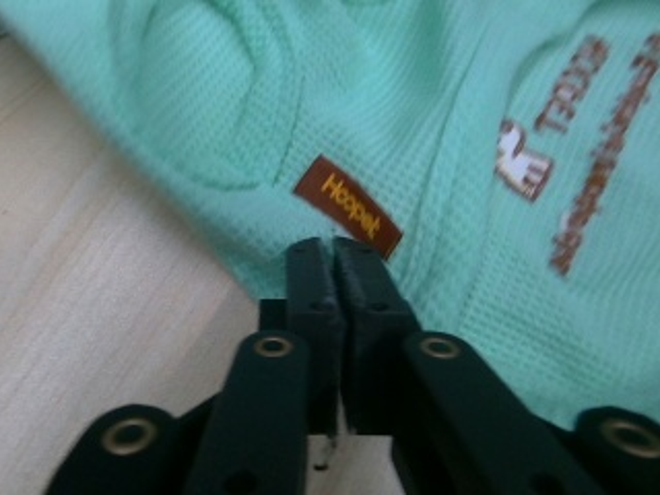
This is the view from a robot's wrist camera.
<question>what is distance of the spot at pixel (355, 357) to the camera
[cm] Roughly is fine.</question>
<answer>8 cm</answer>
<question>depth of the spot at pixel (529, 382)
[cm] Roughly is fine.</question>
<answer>10 cm</answer>
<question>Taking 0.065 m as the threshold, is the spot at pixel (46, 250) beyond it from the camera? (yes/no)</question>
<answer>Yes</answer>
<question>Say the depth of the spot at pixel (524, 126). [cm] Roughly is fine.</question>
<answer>13 cm</answer>
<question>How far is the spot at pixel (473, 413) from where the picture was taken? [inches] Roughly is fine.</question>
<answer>2 in</answer>
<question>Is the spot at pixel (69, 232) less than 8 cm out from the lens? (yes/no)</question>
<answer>No</answer>
